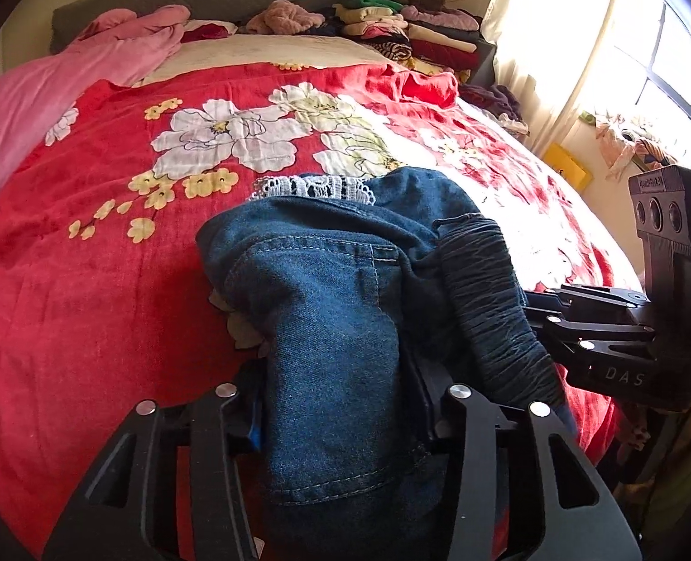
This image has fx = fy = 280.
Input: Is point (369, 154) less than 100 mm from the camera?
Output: no
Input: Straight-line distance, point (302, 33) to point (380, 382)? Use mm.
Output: 1671 mm
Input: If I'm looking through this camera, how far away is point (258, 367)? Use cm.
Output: 9.1 cm
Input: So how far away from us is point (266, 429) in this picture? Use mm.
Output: 72 mm
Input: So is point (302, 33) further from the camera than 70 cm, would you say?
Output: yes
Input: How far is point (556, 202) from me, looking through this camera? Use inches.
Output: 11.9 in
